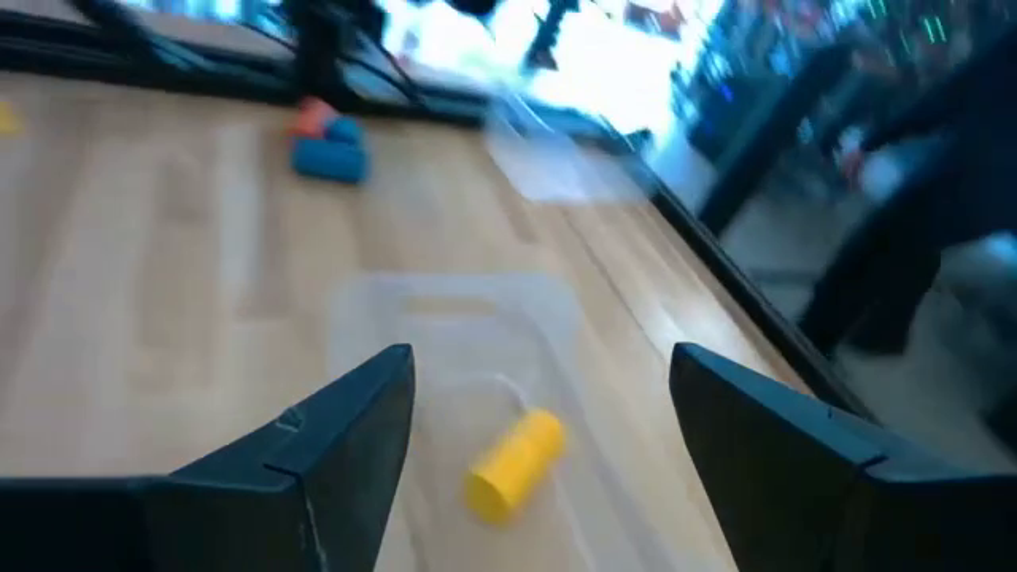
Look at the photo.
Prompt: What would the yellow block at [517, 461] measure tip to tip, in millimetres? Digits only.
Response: 68

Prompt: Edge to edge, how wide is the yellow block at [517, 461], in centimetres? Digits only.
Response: 3.1

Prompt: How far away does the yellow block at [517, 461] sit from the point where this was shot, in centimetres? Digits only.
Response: 27.0

